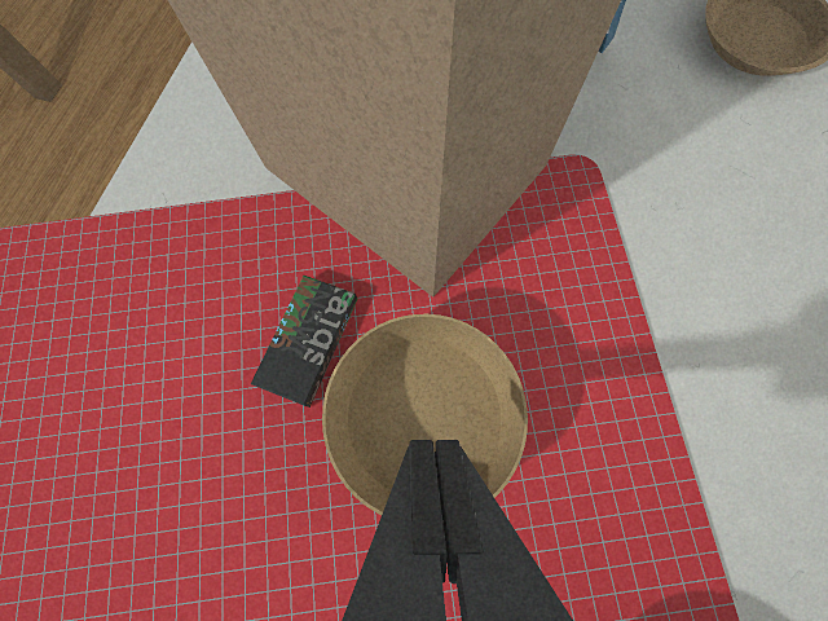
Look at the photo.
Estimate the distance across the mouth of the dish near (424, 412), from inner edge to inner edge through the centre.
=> 7 centimetres
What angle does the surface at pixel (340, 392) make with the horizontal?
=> 79°
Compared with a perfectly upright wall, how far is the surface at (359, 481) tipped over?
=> 9°
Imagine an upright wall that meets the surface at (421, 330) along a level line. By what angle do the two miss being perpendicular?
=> 78°
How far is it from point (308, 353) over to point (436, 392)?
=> 5 centimetres
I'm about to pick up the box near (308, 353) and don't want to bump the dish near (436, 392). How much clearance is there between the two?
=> 1 centimetre
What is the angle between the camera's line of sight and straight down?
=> 17°
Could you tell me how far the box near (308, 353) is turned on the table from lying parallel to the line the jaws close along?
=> 69°
